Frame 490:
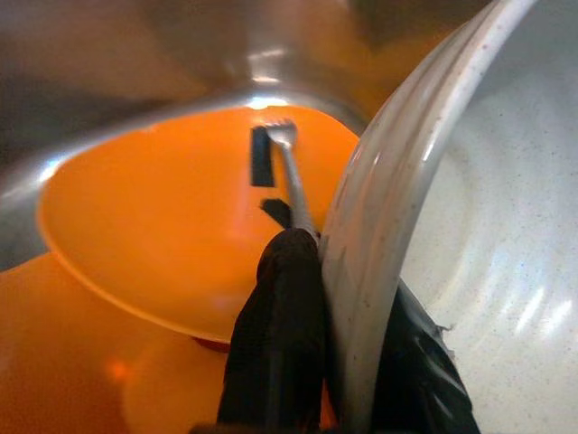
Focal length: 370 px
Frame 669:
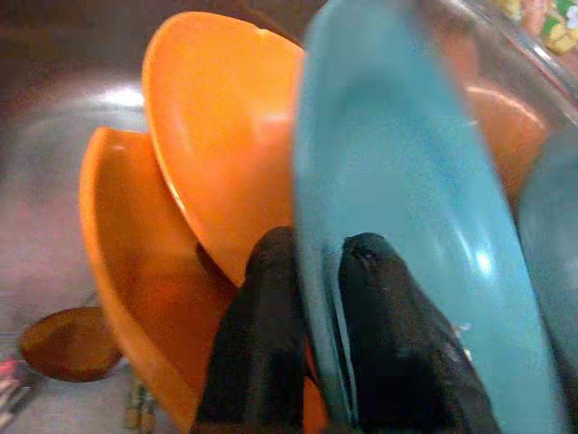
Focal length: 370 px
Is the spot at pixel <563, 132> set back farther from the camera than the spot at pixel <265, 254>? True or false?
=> True.
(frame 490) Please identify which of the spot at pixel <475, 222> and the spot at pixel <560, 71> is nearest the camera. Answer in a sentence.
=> Out of the spot at pixel <475, 222> and the spot at pixel <560, 71>, closest to the camera is the spot at pixel <560, 71>.
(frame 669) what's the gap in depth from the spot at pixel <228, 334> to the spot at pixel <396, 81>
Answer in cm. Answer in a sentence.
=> Along the depth axis, the spot at pixel <396, 81> lies beyond the spot at pixel <228, 334> by 9.3 cm.
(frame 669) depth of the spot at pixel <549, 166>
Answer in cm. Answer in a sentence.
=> The camera is separated from the spot at pixel <549, 166> by 23.1 cm.
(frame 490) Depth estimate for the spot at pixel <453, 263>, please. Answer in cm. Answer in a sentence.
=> From where the picture was taken, the spot at pixel <453, 263> is about 14.2 cm away.
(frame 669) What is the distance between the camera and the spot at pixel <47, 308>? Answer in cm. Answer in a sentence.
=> The camera's distance to the spot at pixel <47, 308> comes out to 17.7 cm.
